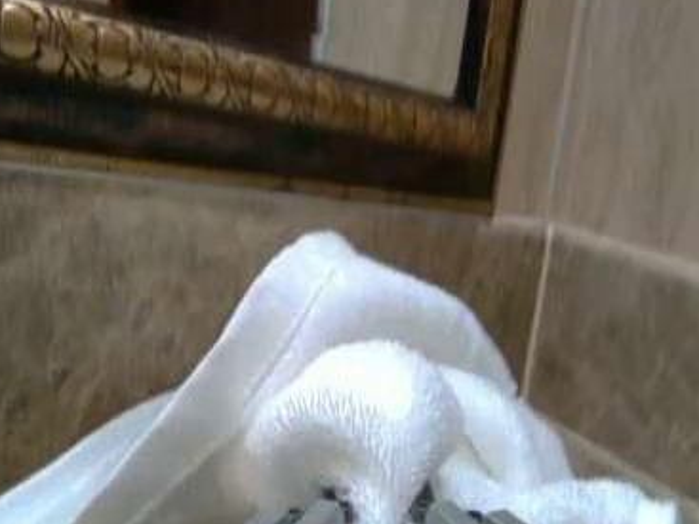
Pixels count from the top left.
the white towel located at (336, 416) distance from lens	17.5 centimetres
the spot at pixel (58, 80) depth (from camera)	25.9 centimetres
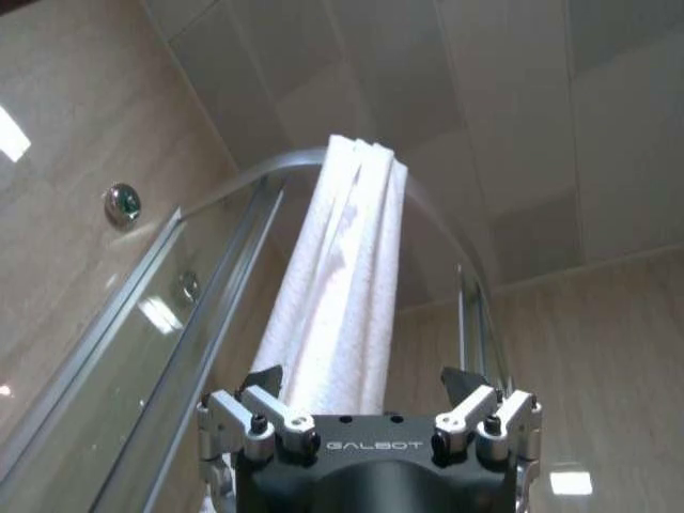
the white towel located at (337, 299) distance from lens	54.4 centimetres
the spot at pixel (105, 251) depth (from camera)	93.0 centimetres
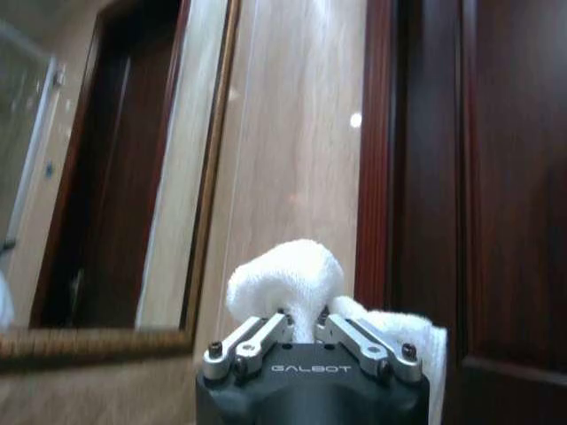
the spot at pixel (171, 112) distance from lens	107.2 centimetres
the spot at pixel (327, 181) depth (from camera)	71.8 centimetres
